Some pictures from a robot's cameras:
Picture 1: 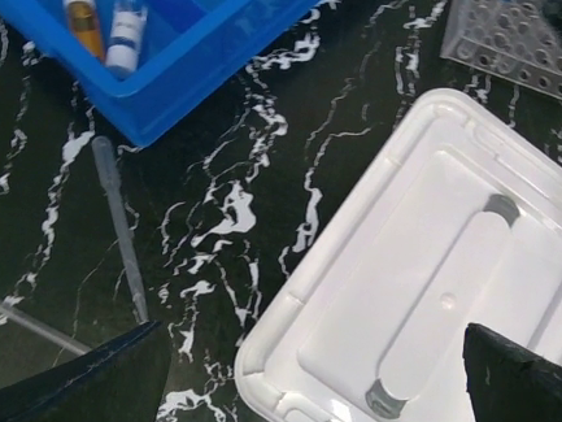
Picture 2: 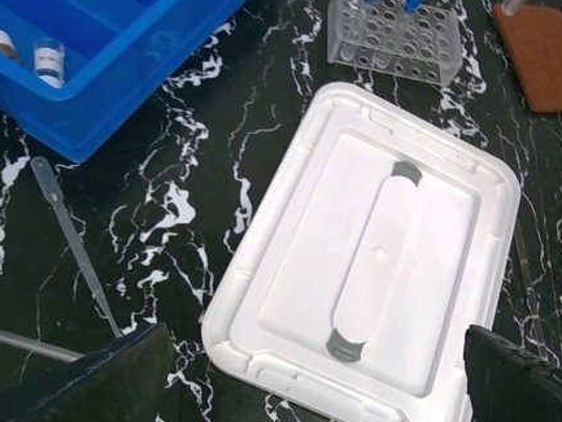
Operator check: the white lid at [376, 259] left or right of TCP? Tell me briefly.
Confirmed: right.
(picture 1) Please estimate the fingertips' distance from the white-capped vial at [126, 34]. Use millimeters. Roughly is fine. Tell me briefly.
311 mm in a straight line.
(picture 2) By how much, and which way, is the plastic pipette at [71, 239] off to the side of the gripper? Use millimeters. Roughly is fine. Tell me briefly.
183 mm left.
